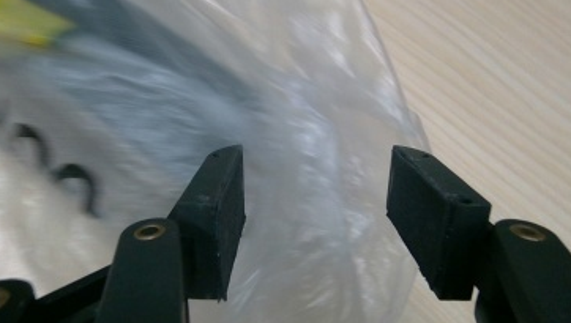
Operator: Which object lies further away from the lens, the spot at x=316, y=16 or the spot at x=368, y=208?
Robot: spot at x=316, y=16
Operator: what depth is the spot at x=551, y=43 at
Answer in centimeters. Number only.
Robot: 23.4
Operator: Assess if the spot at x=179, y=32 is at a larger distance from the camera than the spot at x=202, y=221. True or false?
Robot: True.
